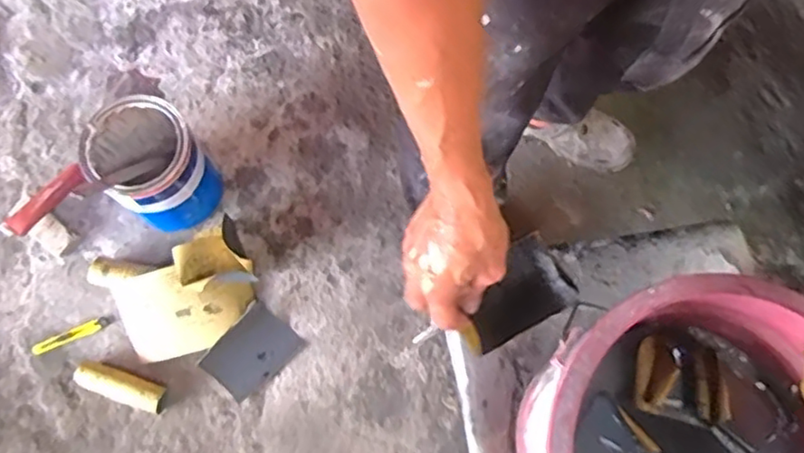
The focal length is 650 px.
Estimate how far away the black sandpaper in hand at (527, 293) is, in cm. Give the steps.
Opposite edges: (461, 335), (567, 274)
True size ~ 11.0 cm
Size in pixels = sqrt((567 - 461)**2 + (335 - 274)**2) = 122 px
Distance = focal length * true size / size in pixels = 650 * 11.0 / 122 = 58.6 cm
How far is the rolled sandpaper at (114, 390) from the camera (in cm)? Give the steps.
Opposite edges: (75, 370), (161, 403)
True size ~ 15.7 cm
Size in pixels = sqrt((161 - 75)**2 + (403 - 370)**2) = 92 px
Distance = focal length * true size / size in pixels = 650 * 15.7 / 92 = 110.9 cm
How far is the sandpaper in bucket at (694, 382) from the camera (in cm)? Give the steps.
Opposite edges: (633, 389), (728, 389)
True size ~ 8.3 cm
Size in pixels = 728 - 633 = 95 px
Distance = focal length * true size / size in pixels = 650 * 8.3 / 95 = 56.8 cm
